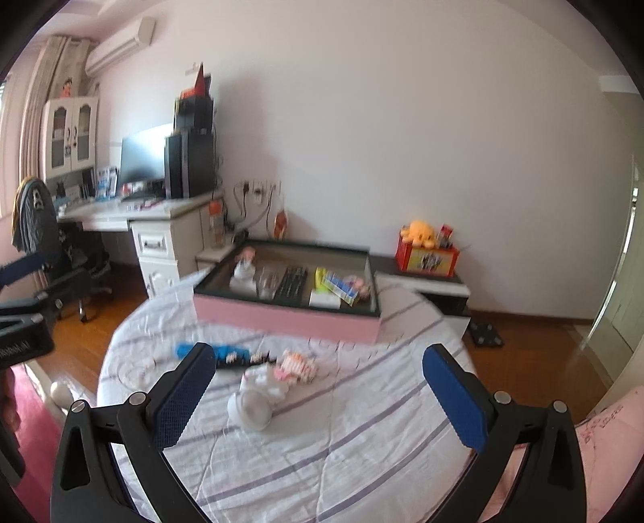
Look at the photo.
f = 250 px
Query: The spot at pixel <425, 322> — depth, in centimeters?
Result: 39.2 centimeters
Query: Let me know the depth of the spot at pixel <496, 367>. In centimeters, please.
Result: 114.8 centimeters
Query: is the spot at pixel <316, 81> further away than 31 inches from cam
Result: yep
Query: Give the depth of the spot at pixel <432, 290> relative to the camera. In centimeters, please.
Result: 113.6 centimeters
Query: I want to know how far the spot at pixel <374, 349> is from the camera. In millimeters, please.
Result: 335 millimeters
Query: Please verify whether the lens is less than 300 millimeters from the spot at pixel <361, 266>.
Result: nope
